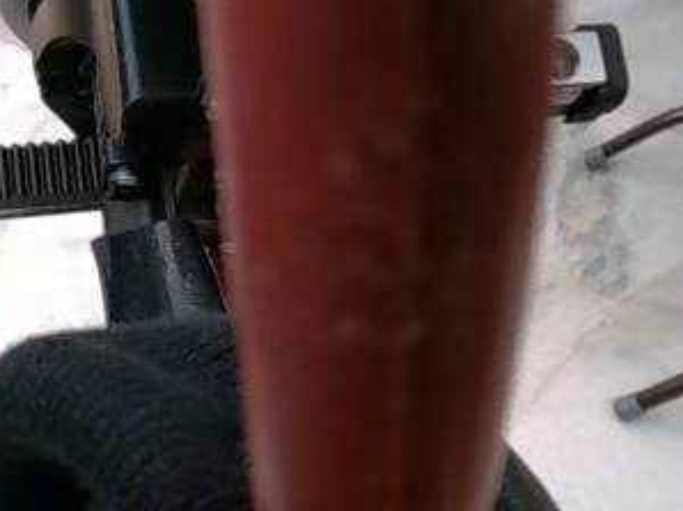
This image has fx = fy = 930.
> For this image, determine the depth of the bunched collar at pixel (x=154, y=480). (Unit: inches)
About 2.5 in from the camera.
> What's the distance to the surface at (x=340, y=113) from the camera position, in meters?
It's about 0.072 m away.
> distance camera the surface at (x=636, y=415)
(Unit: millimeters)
Approximately 1032 mm.
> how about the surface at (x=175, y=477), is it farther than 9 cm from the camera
no
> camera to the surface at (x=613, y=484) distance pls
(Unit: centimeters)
The depth is 97.4 cm.
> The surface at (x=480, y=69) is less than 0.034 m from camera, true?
no
